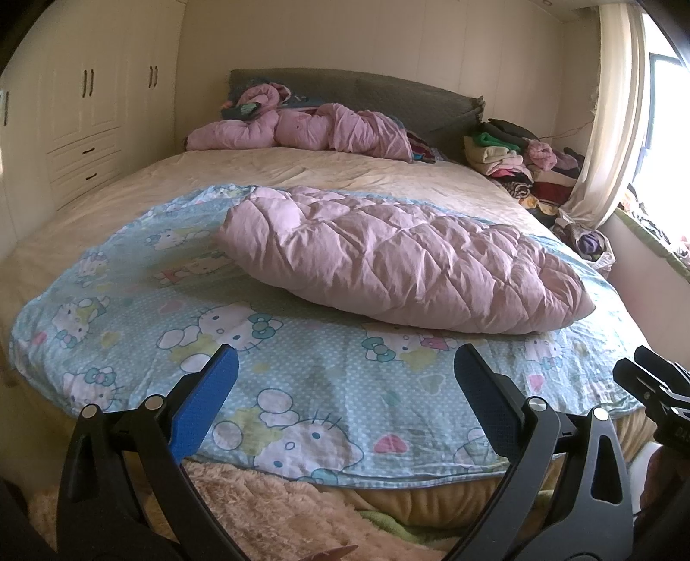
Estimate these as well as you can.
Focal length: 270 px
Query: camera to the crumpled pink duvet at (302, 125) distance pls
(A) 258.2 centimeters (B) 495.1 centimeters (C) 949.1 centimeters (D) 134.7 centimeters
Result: (D) 134.7 centimeters
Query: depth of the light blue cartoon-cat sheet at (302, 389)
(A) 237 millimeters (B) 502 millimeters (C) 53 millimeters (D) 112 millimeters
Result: (A) 237 millimeters
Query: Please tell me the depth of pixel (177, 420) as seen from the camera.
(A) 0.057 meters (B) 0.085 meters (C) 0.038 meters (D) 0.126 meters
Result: (A) 0.057 meters
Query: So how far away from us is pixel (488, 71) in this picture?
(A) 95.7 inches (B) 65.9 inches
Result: (B) 65.9 inches
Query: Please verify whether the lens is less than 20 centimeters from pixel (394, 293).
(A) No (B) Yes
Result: (A) No
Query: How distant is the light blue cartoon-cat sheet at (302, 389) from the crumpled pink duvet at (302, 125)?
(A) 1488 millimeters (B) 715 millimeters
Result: (A) 1488 millimeters
